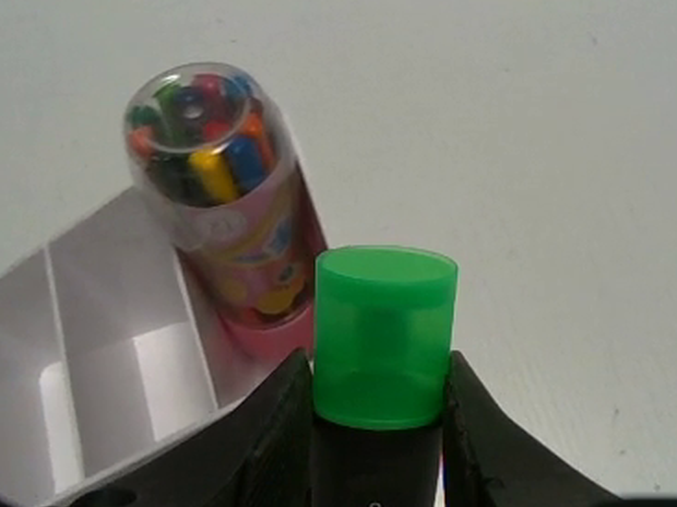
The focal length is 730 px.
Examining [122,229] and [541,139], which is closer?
[122,229]

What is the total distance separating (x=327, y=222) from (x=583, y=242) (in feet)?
0.434

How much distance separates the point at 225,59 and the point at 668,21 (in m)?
0.266

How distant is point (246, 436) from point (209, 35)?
389 mm

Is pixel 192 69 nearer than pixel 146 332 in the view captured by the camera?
Yes

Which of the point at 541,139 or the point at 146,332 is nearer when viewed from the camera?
the point at 146,332

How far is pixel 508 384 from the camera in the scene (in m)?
0.327

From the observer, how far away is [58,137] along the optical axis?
1.395 feet

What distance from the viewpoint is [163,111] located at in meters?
0.217

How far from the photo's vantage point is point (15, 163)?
1.376ft

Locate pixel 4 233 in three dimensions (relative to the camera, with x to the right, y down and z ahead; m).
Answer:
(-0.174, -0.010, 0.398)

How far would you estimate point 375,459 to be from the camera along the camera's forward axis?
13.1 centimetres

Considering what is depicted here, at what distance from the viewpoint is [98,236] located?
0.283 metres

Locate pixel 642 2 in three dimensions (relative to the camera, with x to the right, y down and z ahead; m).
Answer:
(0.186, -0.154, 0.432)

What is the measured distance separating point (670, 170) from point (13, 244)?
0.349 m

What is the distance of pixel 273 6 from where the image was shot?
1.505 feet

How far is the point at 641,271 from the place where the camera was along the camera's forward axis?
34.7cm

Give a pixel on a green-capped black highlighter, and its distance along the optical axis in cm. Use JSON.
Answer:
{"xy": [379, 483], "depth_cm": 13.4}
